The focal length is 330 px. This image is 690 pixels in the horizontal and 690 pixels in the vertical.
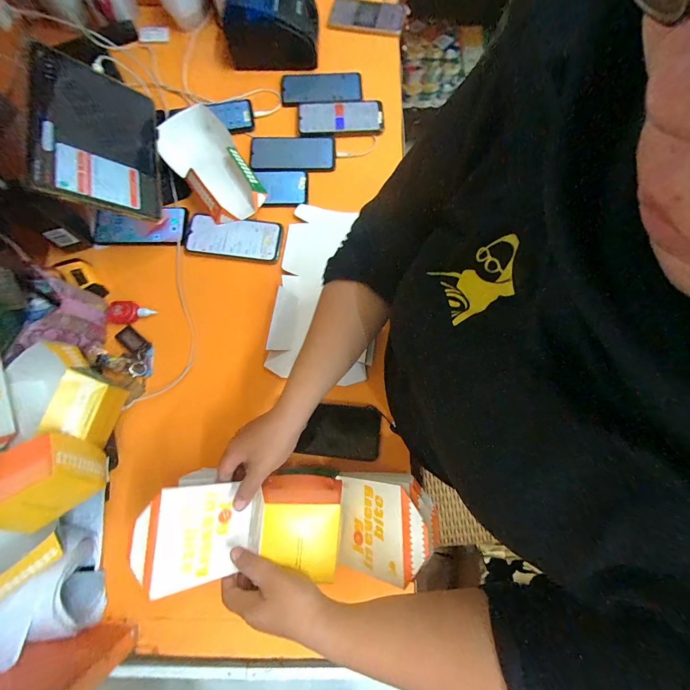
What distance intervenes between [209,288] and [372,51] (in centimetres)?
64.4

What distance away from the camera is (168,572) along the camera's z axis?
1.160 feet

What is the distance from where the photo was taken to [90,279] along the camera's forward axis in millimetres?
560

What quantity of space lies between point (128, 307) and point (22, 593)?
0.399 m

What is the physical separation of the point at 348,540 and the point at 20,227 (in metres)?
0.697

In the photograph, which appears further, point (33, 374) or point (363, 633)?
point (33, 374)

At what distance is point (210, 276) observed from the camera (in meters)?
0.572

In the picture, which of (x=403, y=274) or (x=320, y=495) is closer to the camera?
(x=320, y=495)

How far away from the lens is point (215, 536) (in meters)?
0.380

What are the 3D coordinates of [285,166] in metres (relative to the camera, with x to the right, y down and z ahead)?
(-0.117, -0.348, 0.636)

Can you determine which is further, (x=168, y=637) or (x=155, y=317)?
(x=155, y=317)

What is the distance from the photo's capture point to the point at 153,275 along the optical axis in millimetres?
594

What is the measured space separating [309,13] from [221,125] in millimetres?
307

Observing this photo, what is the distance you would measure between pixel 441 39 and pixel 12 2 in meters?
1.393

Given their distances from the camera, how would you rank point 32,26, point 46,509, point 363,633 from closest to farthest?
1. point 363,633
2. point 46,509
3. point 32,26

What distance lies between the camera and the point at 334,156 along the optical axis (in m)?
0.647

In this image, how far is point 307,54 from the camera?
0.748 meters

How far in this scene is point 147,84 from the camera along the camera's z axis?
0.657 m

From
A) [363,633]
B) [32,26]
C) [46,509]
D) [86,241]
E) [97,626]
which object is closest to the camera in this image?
[363,633]

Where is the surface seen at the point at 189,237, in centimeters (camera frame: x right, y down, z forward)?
(-28.1, -19.3, 58.9)

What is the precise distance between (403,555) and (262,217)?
0.567m

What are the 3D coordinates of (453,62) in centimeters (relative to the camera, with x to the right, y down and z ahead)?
(46.3, -121.0, 139.9)

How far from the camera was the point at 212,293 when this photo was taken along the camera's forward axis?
1.869 feet
